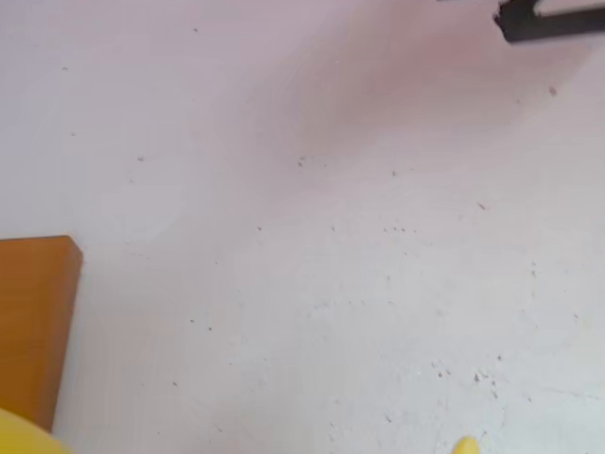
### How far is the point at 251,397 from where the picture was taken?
roughly 347 millimetres

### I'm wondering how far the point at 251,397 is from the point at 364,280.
roughly 93 millimetres

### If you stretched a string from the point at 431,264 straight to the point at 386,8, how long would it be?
roughly 222 millimetres

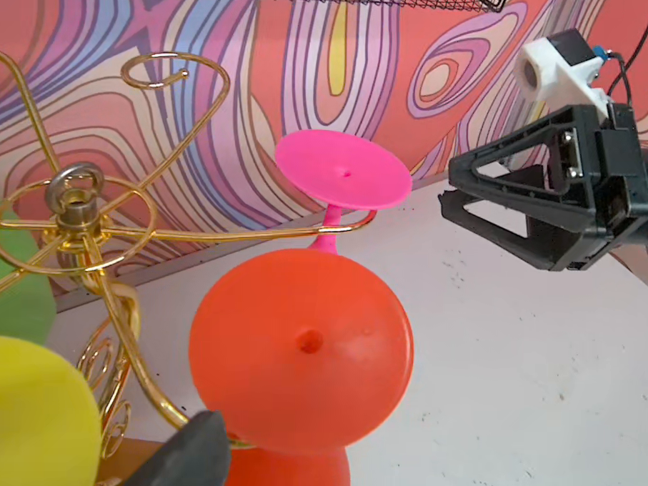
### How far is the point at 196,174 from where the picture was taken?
roughly 623 millimetres

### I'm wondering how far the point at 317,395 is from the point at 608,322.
roughly 659 millimetres

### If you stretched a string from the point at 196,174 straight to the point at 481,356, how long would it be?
roughly 408 millimetres

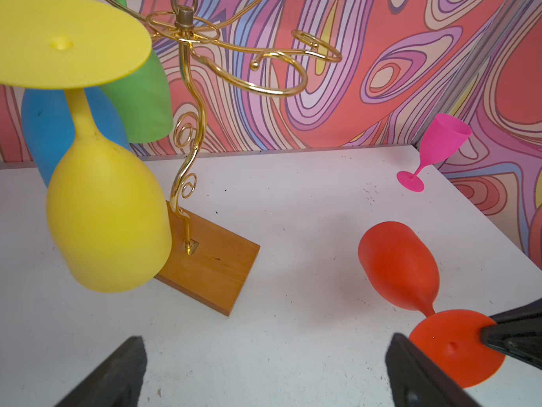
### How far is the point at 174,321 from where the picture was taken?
roughly 368 millimetres

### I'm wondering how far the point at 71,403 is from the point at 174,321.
roughly 335 millimetres

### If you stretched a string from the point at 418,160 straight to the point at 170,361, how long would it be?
roughly 810 millimetres

